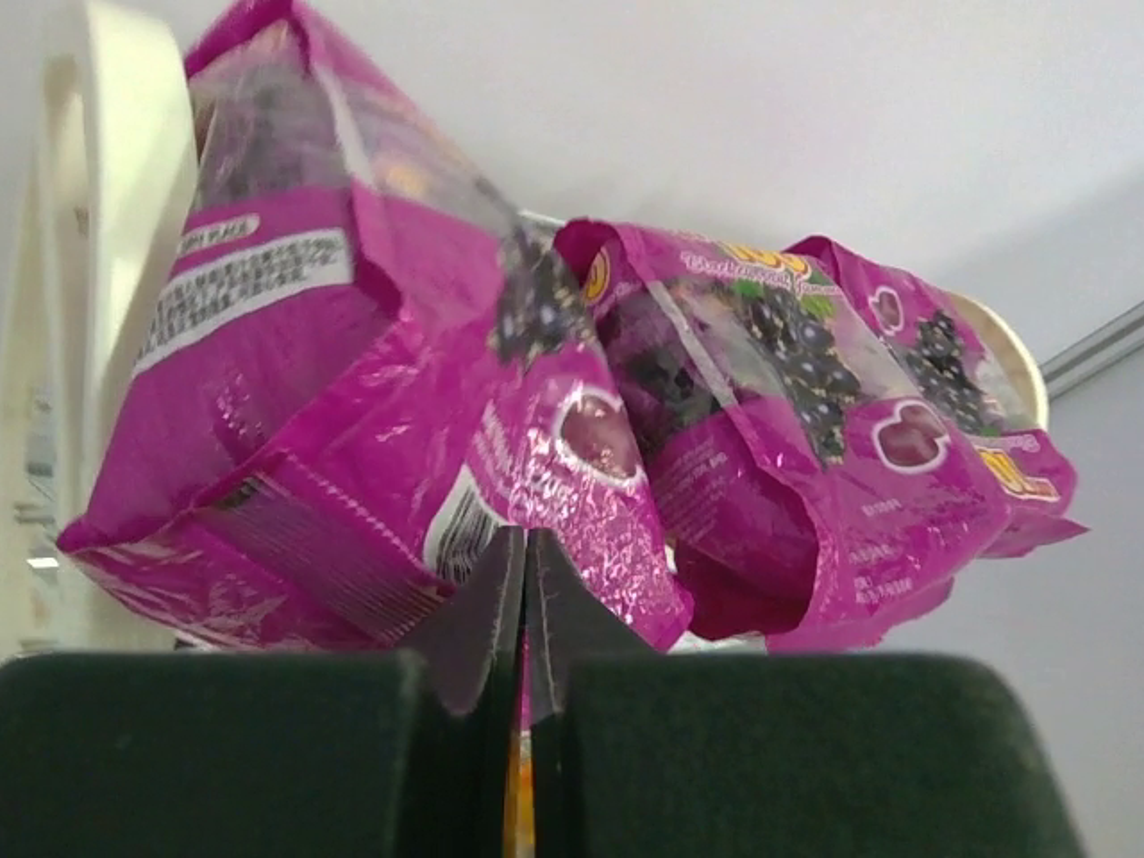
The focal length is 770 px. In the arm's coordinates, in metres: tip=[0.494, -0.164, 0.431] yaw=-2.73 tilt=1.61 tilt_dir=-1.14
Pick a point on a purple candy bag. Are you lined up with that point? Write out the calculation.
Purple candy bag: pixel (370, 412)
Spot straight below the gripper: (528, 534)
Offset right in the picture: about -0.041 m
Offset up in the picture: about -0.007 m (measured parallel to the ground, though from here the point appears above the landing spot)
Picture right, in the arm's axes = (cos(yaw), sin(yaw)) = (cos(-2.73), sin(-2.73)) = (-0.916, -0.400)
Picture up, in the arm's axes = (-sin(yaw), cos(yaw)) = (0.400, -0.916)
Move = offset right * picture right + offset up * picture up = -0.041 * (-0.916, -0.400) + (-0.007) * (0.400, -0.916) = (0.035, 0.023) m
Target = tip + move = (0.494, -0.164) + (0.035, 0.023) = (0.529, -0.141) m
Length of the move = sqrt(0.035^2 + 0.023^2) = 0.042 m
Lined up (within 0.02 m)? 0.042 >= 0.02, so no
